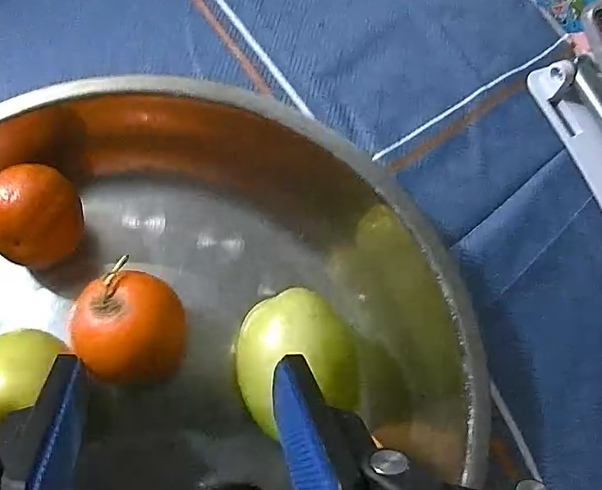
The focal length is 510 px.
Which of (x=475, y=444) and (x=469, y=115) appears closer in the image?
(x=475, y=444)

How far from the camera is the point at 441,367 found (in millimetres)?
162

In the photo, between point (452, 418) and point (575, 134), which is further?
point (575, 134)

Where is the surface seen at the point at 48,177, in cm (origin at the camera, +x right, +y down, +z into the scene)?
(-8.1, -2.2, 14.6)

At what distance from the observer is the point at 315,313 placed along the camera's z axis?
14.7 cm

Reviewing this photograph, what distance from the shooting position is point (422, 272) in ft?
0.543

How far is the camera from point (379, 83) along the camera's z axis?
0.730 ft

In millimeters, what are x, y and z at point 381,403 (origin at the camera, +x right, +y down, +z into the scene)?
(30, 55, 172)

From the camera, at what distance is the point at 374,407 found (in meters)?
0.173

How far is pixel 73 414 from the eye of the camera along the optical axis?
9.4 cm

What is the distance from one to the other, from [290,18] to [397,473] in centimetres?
20.8

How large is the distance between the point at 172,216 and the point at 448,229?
0.370ft

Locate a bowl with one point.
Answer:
(442,242)

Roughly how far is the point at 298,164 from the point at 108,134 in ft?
0.227

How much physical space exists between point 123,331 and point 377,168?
9.7 centimetres

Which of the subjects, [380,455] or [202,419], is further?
[202,419]

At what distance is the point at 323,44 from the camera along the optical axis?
22.4 cm

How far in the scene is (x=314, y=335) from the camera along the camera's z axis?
143 mm
